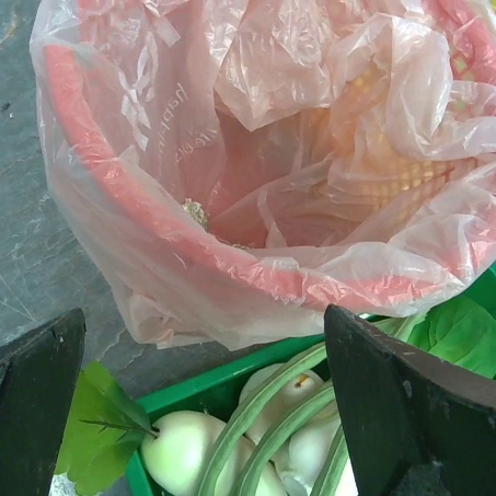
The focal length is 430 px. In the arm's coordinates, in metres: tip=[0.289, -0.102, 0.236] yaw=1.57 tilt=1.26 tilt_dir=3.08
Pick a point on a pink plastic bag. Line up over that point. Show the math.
Pink plastic bag: at (349, 141)
Going straight down, the gripper lands at: (156, 390)
Gap right in the image: about 0.115 m
Gap up in the image: about 0.148 m
Image right, in the arm's axes = (cos(yaw), sin(yaw)) = (cos(1.57), sin(1.57)) = (0.001, 1.000)
Image up, in the arm's axes = (-sin(yaw), cos(yaw)) = (-1.000, 0.001)
Move = gap right * image right + gap up * image up = 0.115 * (0.001, 1.000) + 0.148 * (-1.000, 0.001) = (-0.148, 0.115) m
Target = tip + move = (0.289, -0.102) + (-0.148, 0.115) = (0.141, 0.013) m
Length of the move = sqrt((-0.148)^2 + 0.115^2) = 0.187 m
Lined up before the move (within 0.02 m)? 0.187 >= 0.02, so no
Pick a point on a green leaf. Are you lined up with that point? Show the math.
Green leaf: at (96, 453)
Going straight down, the gripper lands at: (156, 390)
Gap right in the image: about -0.039 m
Gap up in the image: about -0.045 m
Image right, in the arm's axes = (cos(yaw), sin(yaw)) = (cos(1.57), sin(1.57)) = (0.001, 1.000)
Image up, in the arm's axes = (-sin(yaw), cos(yaw)) = (-1.000, 0.001)
Move = gap right * image right + gap up * image up = -0.039 * (0.001, 1.000) + (-0.045) * (-1.000, 0.001) = (0.045, -0.039) m
Target = tip + move = (0.289, -0.102) + (0.045, -0.039) = (0.334, -0.141) m
Length of the move = sqrt(0.045^2 + (-0.039)^2) = 0.060 m
Lined up (within 0.02 m)? 0.060 >= 0.02, so no
